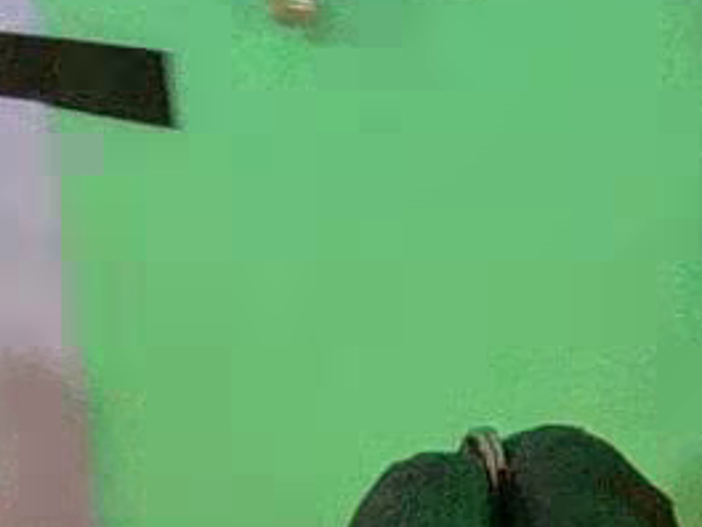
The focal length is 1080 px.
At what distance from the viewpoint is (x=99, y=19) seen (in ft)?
0.776

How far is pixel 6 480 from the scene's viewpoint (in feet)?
1.092

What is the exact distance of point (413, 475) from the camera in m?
0.089

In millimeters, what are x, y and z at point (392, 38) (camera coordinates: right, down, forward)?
(7, -36, 179)

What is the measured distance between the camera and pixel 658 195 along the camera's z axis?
5.88 inches

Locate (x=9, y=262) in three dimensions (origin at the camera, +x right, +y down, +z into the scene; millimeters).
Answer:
(-91, 0, 295)

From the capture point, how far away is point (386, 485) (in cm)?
8.9

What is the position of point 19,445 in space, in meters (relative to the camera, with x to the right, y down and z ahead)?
(-0.098, 0.054, 0.320)

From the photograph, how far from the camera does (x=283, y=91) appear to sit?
0.200 metres

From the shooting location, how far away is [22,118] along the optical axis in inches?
10.65

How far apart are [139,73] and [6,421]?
0.139 metres

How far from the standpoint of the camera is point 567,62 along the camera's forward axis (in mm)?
157

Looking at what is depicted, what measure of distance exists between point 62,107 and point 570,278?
0.462 feet

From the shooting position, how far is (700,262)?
146mm

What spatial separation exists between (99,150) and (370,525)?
0.599 ft
